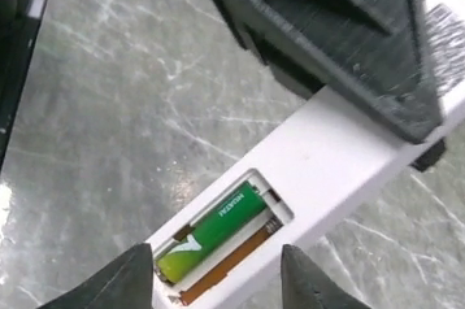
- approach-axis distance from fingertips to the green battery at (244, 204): 0.027 meters.
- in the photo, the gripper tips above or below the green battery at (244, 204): Below.
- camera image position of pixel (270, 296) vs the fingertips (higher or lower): Lower.
